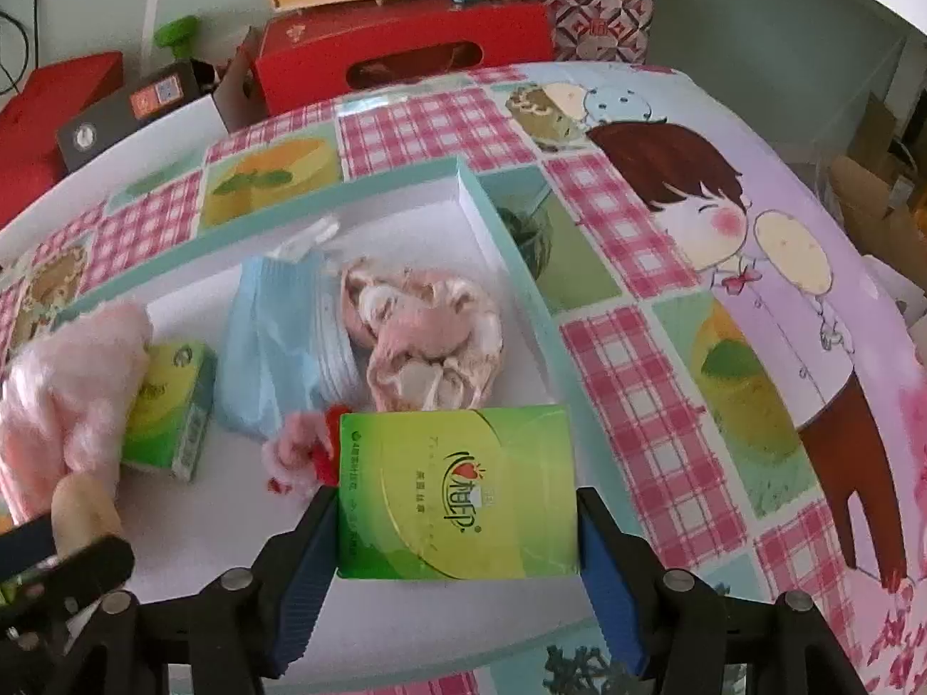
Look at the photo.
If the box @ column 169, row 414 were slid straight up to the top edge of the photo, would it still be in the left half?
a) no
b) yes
b
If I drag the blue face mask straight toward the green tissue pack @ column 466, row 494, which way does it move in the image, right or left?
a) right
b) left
a
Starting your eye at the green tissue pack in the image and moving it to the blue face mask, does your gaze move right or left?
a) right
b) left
b
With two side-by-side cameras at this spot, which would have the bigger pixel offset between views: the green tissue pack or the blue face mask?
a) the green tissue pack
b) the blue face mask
a
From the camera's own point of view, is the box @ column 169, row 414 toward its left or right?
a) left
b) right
a
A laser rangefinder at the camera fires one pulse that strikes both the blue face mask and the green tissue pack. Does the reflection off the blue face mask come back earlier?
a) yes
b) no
b
